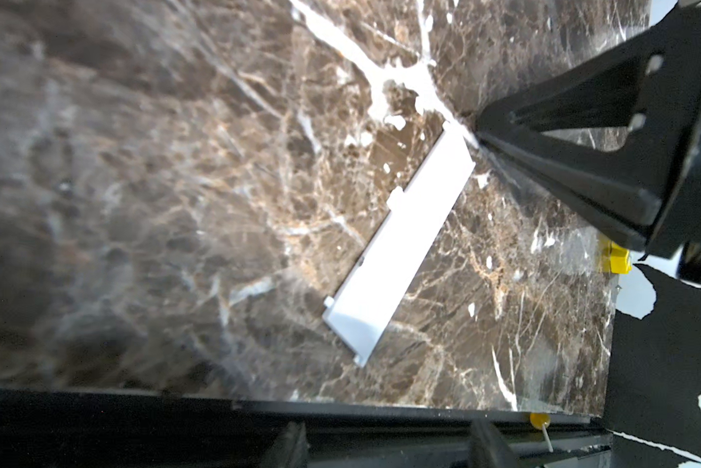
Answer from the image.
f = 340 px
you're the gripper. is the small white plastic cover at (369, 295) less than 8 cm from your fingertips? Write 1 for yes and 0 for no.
1

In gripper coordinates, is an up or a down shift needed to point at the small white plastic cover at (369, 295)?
up

